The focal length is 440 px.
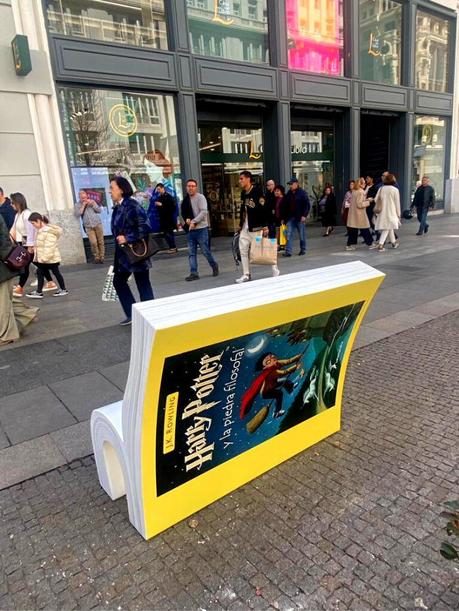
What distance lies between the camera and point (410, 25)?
17953mm

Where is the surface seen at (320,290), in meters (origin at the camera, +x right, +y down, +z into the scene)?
(0.48, -0.08, 2.32)

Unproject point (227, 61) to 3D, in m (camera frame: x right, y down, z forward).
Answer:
(-0.05, -7.28, 13.07)

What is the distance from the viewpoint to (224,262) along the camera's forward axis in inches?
429

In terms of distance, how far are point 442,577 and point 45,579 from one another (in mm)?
1779

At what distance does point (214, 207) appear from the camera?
1694 cm

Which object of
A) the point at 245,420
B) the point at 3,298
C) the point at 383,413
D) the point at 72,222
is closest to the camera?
the point at 245,420

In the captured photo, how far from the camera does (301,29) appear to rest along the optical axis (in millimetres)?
15367

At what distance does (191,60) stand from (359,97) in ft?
25.0

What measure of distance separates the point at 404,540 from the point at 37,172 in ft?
35.6

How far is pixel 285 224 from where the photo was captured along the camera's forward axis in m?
11.3

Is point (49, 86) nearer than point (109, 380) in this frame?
No

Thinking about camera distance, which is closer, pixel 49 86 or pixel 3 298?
pixel 3 298

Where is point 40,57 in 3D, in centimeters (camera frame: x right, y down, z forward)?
(-436, -573, 1012)

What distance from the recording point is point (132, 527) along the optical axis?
2322 mm

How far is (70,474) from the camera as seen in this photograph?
9.17 ft

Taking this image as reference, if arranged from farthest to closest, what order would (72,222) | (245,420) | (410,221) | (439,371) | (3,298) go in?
(410,221) > (72,222) > (3,298) > (439,371) > (245,420)

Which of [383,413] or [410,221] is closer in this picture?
[383,413]

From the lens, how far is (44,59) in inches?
401

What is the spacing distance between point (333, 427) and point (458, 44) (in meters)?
23.5

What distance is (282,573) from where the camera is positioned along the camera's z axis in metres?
1.99

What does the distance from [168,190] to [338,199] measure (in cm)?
817

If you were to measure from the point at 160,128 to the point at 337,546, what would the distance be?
1244 cm
